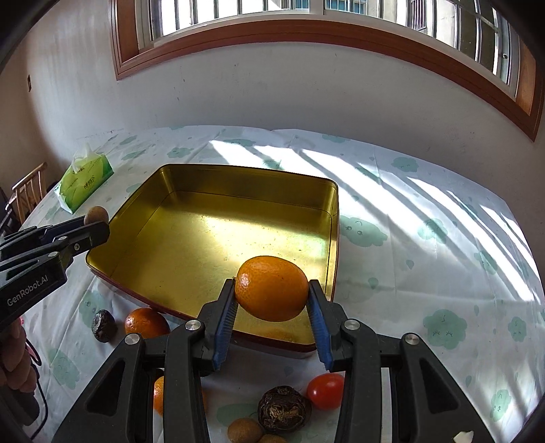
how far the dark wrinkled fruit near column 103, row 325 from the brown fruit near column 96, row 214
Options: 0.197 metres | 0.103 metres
0.103 metres
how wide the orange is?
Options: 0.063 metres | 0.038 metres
0.038 metres
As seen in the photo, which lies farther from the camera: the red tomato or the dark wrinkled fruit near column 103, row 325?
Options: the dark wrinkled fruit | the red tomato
the dark wrinkled fruit
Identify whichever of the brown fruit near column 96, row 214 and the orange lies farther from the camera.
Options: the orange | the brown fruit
the brown fruit
